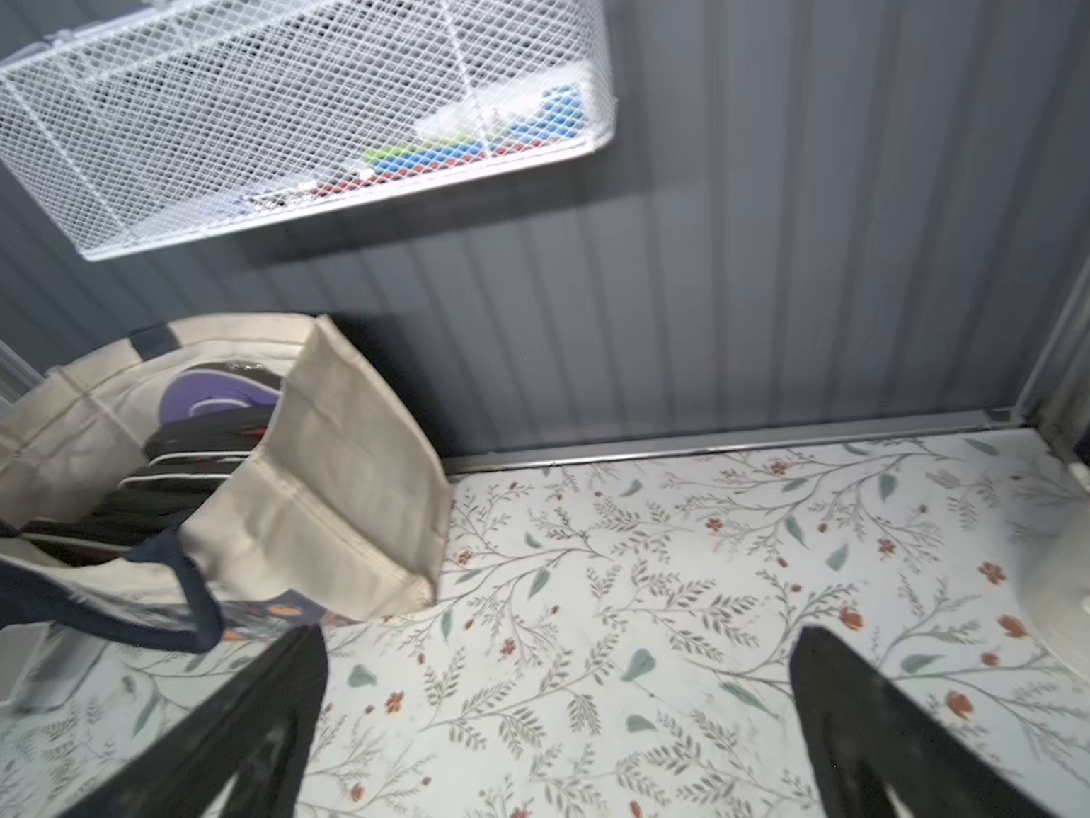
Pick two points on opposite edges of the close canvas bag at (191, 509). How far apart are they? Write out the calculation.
Physical size ≈ 29.4 cm
Edges: (157, 328), (216, 642)
Apparent size = √((216 - 157)² + (642 - 328)²) = 319 px
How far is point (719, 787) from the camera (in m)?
0.333
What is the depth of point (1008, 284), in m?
0.411
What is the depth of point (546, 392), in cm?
54.5
